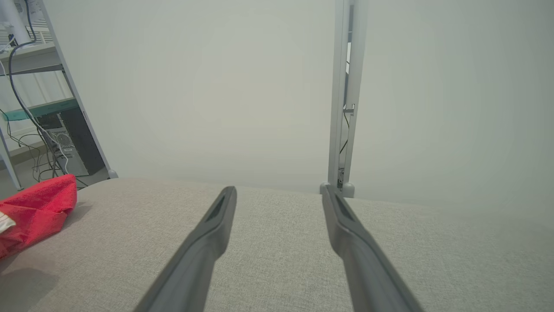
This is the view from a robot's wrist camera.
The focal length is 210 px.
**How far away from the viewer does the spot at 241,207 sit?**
It's roughly 16.2 inches from the lens.

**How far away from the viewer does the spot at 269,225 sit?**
It's roughly 14.0 inches from the lens.

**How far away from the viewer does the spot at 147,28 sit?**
It's roughly 25.4 inches from the lens.

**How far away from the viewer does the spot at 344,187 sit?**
It's roughly 28.7 inches from the lens.

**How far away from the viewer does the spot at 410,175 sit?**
It's roughly 25.8 inches from the lens.

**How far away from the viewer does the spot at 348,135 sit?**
It's roughly 25.9 inches from the lens.

